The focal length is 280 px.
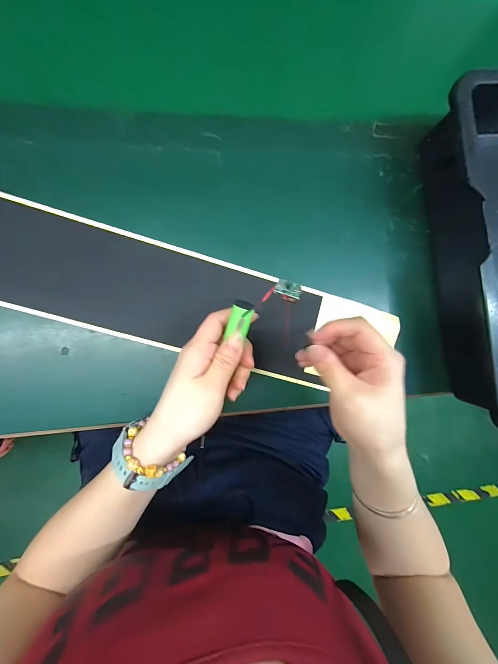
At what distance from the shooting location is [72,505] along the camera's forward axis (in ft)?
0.81

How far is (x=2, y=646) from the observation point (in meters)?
0.19

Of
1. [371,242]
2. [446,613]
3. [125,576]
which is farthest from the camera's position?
[371,242]

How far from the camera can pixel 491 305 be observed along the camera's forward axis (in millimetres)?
269

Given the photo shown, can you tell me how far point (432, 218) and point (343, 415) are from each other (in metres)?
0.28

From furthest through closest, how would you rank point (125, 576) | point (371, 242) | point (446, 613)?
point (371, 242)
point (446, 613)
point (125, 576)

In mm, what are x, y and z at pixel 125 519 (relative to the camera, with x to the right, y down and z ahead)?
(-111, 169, 249)

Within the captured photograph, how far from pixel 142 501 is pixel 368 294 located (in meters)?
0.34

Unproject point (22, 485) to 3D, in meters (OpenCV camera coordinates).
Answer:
(-0.917, 0.621, 1.119)

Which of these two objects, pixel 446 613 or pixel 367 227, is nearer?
pixel 446 613

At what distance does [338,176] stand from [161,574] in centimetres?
43.7

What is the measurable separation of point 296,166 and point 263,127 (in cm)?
6.1

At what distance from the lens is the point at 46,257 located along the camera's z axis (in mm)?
374

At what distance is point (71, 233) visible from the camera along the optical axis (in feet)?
1.29

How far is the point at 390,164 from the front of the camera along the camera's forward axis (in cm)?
34.1

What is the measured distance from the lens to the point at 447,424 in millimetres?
1198

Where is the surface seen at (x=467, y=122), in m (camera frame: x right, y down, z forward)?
(0.211, -0.202, 0.267)

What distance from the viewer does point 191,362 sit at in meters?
0.22

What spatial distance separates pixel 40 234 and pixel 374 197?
1.412ft

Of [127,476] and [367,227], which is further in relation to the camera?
[367,227]

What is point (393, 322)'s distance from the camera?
1.078 feet

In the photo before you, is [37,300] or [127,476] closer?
[127,476]
